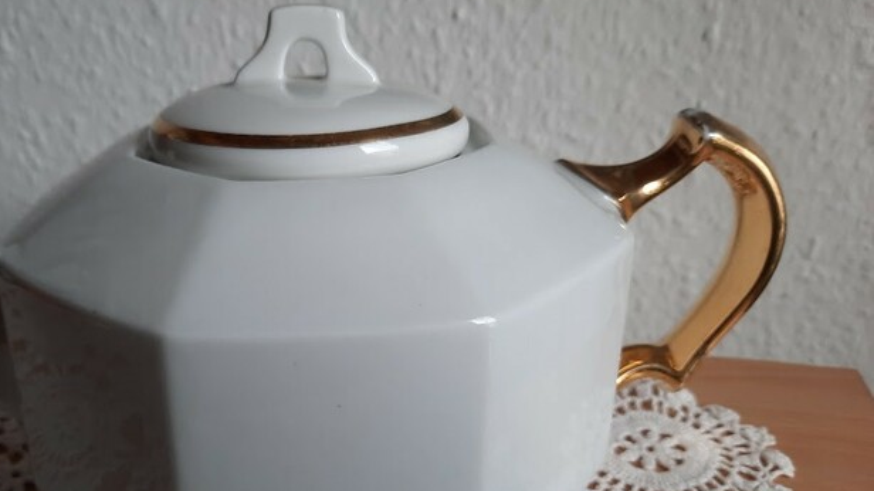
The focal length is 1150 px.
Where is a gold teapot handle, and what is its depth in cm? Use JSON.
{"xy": [742, 249], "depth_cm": 33.6}
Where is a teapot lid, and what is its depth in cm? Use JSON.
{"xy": [305, 114], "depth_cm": 28.9}
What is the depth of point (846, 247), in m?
0.437
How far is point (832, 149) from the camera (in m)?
0.420
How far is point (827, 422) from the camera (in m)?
0.397
